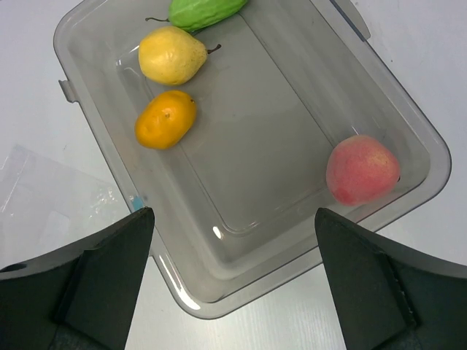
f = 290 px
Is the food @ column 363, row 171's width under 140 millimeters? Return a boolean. true
